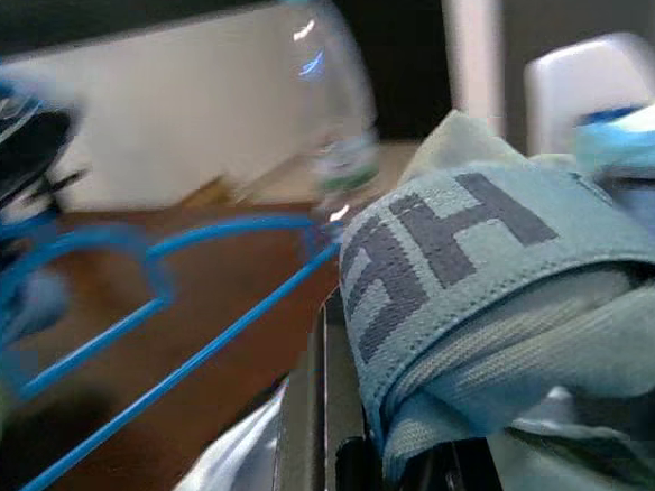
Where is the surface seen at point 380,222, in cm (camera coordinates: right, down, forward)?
(0.9, -0.4, 7.5)

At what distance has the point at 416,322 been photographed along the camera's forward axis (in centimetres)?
6.2

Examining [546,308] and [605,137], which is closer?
[546,308]

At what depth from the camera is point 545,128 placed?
0.962 metres

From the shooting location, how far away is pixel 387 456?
0.204 ft

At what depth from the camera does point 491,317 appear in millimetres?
59

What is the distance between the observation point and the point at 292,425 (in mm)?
68

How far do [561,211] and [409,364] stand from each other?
0.103ft

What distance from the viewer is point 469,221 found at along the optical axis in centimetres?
6.7

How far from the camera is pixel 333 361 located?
0.073 metres

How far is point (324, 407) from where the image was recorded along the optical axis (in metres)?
0.068

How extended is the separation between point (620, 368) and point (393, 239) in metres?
0.035

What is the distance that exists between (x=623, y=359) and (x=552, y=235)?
0.74 inches

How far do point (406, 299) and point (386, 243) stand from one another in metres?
0.011

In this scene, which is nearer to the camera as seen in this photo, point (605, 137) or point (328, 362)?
point (328, 362)

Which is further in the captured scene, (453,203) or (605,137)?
(605,137)

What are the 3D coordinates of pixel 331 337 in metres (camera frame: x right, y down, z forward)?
(0.001, 0.015, 0.076)

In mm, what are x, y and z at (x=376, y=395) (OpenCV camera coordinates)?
(7, 21, 63)

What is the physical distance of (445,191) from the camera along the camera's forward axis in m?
0.072

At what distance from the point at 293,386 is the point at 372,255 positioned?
0.081 feet
